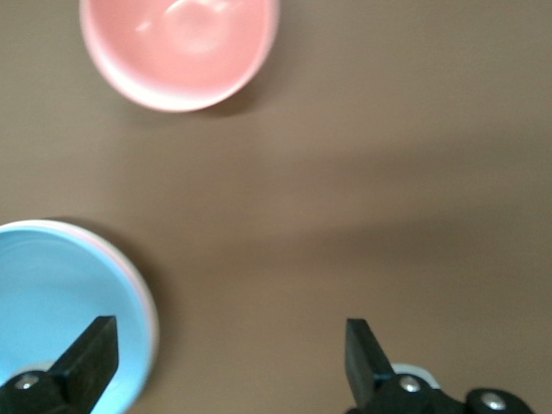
1. Could you tell me how far to the left or right the pink plate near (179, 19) is from the fingers?
1. right by 0.054 m 2. left by 0.054 m
2.
2. What's the end-effector-frame vertical offset between the gripper's line and the pink plate?
1. down by 0.178 m 2. up by 0.178 m
2.
3. Ignoring left-right and up-down, how far ahead of the fingers along the gripper's pointing direction is the pink plate?
1. 0.373 m 2. 0.176 m
2.
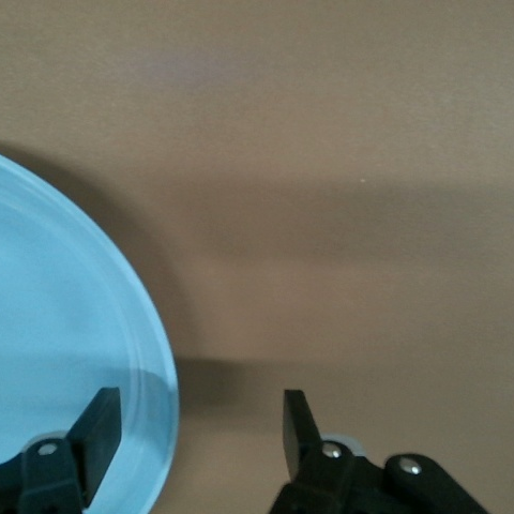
4. Could you tell me how far to the left or right the blue plate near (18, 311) is from the fingers?
1. left by 0.073 m 2. right by 0.073 m
1.
5. What's the end-effector-frame vertical offset between the gripper's line and the blue plate?
1. up by 0.039 m 2. down by 0.039 m
1.
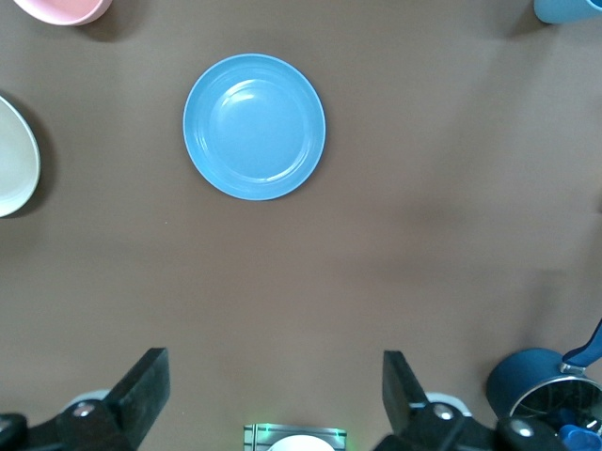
6. Could you tell me how far to the left or right the blue plate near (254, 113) is from the fingers?
1. right by 0.055 m 2. left by 0.055 m
2.
7. What's the end-effector-frame vertical offset between the gripper's line and the blue plate?
1. down by 0.180 m 2. up by 0.180 m
2.
